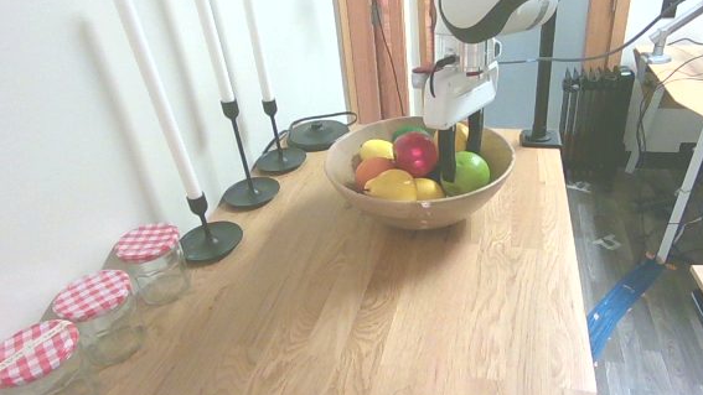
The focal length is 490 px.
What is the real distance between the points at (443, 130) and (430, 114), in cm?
4.9
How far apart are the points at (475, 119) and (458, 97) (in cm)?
11.3
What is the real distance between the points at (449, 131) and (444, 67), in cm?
9.5
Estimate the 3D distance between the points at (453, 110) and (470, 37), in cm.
13.5
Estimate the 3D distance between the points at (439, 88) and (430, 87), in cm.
1.2
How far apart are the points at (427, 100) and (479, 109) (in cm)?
14.7
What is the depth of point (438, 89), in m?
0.673
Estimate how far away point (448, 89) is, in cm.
67.4
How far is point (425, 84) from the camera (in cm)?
68.2
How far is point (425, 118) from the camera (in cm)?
69.3
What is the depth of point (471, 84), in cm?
74.6
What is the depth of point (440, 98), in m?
0.673
